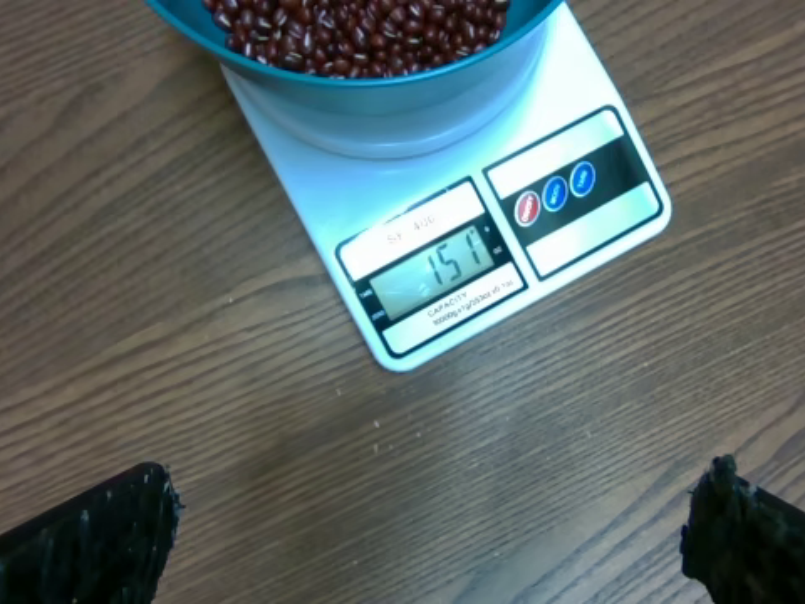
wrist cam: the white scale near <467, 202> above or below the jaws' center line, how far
Up 0.7 cm.
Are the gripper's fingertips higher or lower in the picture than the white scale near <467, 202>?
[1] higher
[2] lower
[2] lower
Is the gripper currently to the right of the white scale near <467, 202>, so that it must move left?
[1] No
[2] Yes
[1] No
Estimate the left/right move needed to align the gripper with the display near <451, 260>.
Right 0.5 cm.
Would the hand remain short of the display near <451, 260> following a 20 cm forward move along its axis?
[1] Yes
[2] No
[2] No
